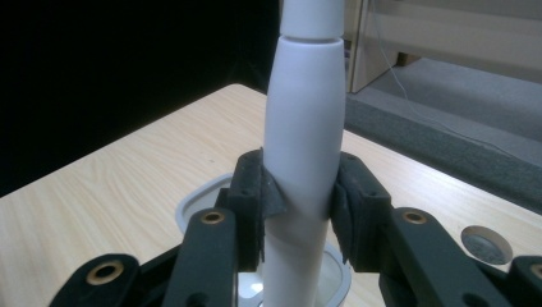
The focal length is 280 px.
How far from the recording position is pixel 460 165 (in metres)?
1.282

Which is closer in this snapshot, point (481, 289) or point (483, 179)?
point (481, 289)

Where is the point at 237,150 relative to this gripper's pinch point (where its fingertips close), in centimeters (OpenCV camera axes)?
(-6.5, -1.1, 35.6)

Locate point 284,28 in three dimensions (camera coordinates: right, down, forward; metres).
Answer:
(0.004, -0.034, 0.076)

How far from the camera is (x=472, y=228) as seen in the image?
1.083ft

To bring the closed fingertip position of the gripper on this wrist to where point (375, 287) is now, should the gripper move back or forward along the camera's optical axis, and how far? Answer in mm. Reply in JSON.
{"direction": "forward", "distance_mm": 173}

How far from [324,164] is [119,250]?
34.8 centimetres

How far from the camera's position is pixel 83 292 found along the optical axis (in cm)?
5.2

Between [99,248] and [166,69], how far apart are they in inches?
34.13

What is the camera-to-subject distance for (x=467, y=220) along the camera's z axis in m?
0.336

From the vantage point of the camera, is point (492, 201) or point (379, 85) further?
point (379, 85)

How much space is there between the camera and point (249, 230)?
0.074 metres

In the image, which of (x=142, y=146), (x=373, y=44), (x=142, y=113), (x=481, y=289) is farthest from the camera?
(x=373, y=44)

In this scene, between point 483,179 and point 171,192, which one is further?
point 483,179

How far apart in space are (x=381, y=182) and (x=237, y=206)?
36.0 centimetres

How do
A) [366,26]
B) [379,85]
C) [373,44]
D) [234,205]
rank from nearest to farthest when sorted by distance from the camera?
[234,205] < [366,26] < [373,44] < [379,85]

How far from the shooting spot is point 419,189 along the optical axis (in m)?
0.376

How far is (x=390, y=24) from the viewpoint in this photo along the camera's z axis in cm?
139.1

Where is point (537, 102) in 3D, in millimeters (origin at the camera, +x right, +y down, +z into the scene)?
(1519, -286, 1572)

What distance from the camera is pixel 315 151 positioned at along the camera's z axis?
0.082m

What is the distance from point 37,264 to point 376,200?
1.403 feet

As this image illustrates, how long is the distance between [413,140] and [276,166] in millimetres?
1537

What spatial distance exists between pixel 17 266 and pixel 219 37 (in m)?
1.080

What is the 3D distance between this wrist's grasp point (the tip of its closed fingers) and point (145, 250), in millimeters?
301

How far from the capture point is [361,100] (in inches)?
68.42

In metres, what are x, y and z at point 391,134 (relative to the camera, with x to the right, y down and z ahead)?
(0.646, -0.097, 1.477)

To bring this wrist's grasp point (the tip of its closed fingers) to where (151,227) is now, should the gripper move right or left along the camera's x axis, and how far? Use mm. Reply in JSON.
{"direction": "left", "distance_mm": 165}
